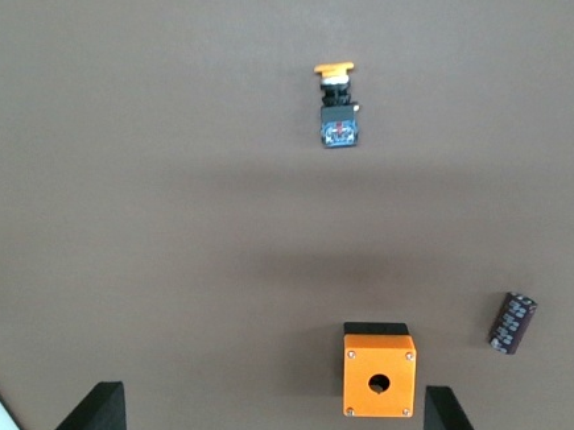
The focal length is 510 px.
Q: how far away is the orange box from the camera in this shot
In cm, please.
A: Estimated at 53.9 cm.
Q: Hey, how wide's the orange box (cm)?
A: Best guess: 7.1 cm.
